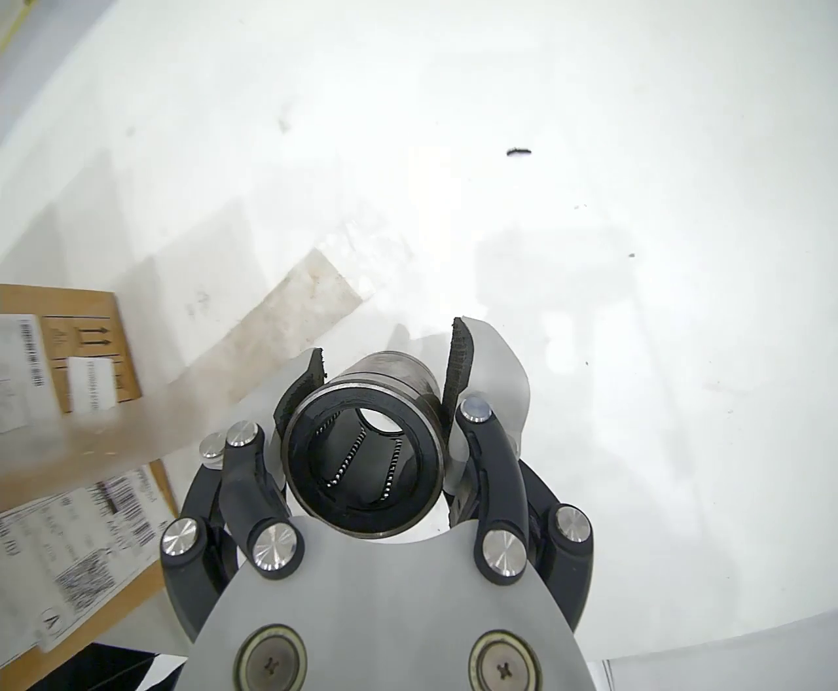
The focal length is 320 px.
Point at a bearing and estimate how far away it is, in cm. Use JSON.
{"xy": [363, 457], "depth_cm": 11.1}
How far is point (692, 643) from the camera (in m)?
0.144
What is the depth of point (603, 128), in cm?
14.4
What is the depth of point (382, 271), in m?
0.183
